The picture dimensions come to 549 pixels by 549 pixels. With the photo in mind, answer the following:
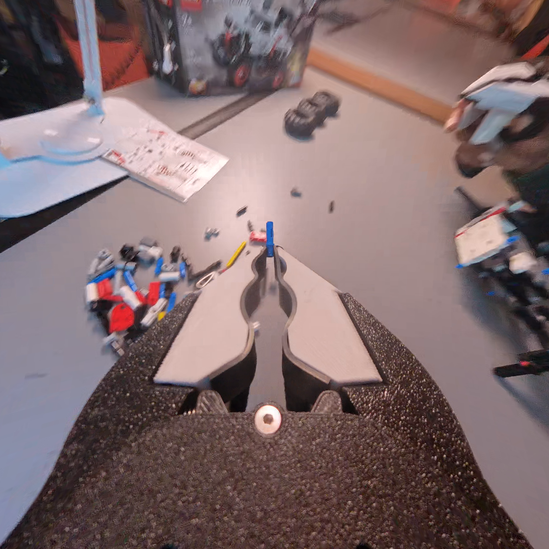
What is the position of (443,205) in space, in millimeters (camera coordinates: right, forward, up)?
(275, 375, 112)

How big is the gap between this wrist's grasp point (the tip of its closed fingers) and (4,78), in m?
2.090

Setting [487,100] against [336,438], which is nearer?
[336,438]

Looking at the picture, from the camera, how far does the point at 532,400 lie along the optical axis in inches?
8.93

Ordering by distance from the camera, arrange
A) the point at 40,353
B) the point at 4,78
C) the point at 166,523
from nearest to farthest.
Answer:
the point at 166,523
the point at 40,353
the point at 4,78

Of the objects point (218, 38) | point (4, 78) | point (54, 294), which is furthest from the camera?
point (4, 78)

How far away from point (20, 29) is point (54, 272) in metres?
2.303

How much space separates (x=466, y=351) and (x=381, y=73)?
2.083 ft

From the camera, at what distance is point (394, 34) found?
792 millimetres

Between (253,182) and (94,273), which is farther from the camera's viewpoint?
(253,182)

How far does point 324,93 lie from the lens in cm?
45.9

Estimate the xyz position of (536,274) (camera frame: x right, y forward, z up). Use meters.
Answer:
(0.260, 0.229, 0.000)

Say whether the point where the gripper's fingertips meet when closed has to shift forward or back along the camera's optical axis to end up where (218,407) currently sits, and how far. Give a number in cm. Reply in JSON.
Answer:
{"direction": "back", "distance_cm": 9.5}

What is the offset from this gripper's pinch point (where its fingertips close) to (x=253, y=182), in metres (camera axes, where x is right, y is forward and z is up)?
(-0.030, 0.168, 0.114)

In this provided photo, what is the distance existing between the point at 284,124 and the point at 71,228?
1.199ft

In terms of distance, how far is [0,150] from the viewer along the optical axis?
246 millimetres

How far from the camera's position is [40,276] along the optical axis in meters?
0.204

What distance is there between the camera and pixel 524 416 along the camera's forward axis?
21.6 cm

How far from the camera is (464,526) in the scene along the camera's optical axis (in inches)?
1.52

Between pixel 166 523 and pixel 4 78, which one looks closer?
pixel 166 523

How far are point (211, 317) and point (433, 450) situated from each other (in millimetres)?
71

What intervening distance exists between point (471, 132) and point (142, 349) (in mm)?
436

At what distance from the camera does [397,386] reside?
0.207ft

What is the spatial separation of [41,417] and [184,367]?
173mm

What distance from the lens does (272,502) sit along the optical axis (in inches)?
1.61

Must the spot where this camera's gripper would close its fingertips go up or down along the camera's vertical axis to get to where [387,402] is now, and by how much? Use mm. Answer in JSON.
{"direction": "down", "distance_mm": 48}

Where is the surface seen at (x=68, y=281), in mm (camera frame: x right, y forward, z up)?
(-185, 206, -6)
